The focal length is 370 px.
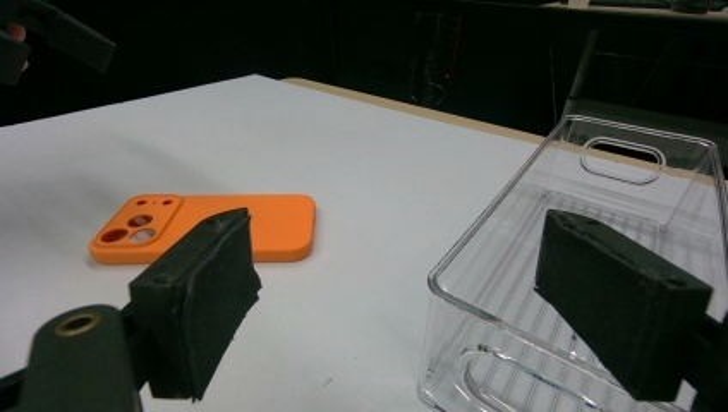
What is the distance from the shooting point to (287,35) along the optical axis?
1532 millimetres

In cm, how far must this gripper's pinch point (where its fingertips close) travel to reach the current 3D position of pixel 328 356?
11.6

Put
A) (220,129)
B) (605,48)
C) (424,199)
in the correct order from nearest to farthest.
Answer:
(424,199)
(220,129)
(605,48)

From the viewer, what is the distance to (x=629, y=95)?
1.57 m

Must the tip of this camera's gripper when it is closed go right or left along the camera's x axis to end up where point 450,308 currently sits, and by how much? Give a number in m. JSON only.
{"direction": "right", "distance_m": 0.023}

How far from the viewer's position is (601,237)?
81 mm

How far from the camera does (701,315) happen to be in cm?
6.3

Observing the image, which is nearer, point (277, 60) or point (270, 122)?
point (270, 122)

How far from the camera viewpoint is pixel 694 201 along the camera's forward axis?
256 millimetres

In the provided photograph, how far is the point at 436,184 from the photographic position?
0.36 metres

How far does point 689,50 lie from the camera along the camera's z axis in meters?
1.38

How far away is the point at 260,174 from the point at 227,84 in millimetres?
345

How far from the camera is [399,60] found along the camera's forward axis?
1.67 metres

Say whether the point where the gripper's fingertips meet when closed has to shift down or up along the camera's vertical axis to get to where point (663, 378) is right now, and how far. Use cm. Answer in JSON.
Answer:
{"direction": "down", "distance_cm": 2.5}

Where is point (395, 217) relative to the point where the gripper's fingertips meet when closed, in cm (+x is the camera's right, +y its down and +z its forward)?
(1.8, 0.3, 19.7)

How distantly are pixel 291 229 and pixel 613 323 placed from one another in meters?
0.22

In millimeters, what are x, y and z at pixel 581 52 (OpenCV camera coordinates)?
(917, -644, 1558)

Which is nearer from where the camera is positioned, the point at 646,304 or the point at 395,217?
the point at 646,304

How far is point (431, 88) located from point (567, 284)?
6.864 ft

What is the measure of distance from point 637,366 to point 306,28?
178.8 cm

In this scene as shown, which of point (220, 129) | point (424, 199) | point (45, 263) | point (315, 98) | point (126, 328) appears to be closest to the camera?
point (126, 328)

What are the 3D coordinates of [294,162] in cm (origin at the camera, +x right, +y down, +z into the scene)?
(-7.2, -4.5, 39.1)

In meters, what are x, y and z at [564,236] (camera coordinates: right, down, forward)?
(0.048, 0.007, 0.088)

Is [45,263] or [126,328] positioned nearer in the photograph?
[126,328]

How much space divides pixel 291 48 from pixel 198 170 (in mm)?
1363

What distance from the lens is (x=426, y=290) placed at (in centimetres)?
24.0

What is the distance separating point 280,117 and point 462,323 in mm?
431
